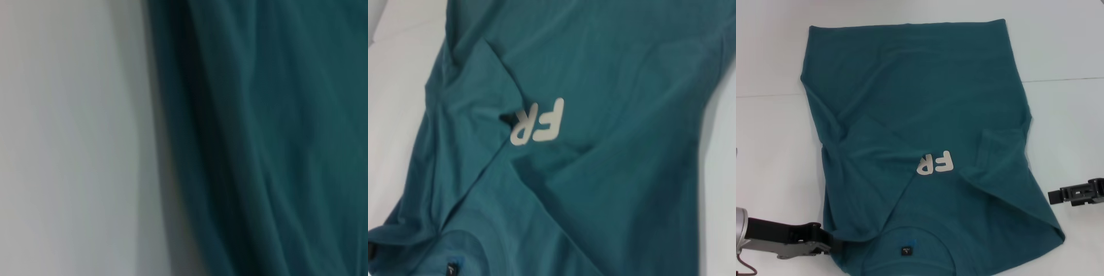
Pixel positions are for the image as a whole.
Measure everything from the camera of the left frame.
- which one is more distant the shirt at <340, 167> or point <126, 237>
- I'd go with the shirt at <340, 167>.
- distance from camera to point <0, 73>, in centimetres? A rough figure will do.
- 17 cm.
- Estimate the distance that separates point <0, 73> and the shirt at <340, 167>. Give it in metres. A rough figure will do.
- I'd say 0.14 m.
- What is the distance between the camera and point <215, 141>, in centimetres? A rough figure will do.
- That's 20 cm.
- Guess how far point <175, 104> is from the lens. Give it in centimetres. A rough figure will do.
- Estimated at 20 cm.
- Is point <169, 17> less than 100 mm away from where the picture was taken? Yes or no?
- no
